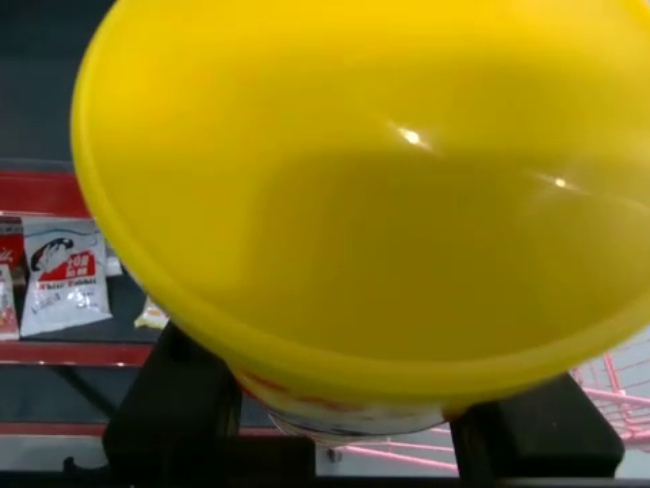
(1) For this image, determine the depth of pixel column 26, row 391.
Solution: 0.978 m
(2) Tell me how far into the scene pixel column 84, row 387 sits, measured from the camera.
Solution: 0.991 m
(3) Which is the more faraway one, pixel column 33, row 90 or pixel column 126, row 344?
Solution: pixel column 126, row 344
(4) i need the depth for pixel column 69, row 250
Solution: 0.700 m
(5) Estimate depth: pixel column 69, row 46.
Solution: 0.428 m
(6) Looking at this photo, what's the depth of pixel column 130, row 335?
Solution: 0.691 m
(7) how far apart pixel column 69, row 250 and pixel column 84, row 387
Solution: 0.454 m
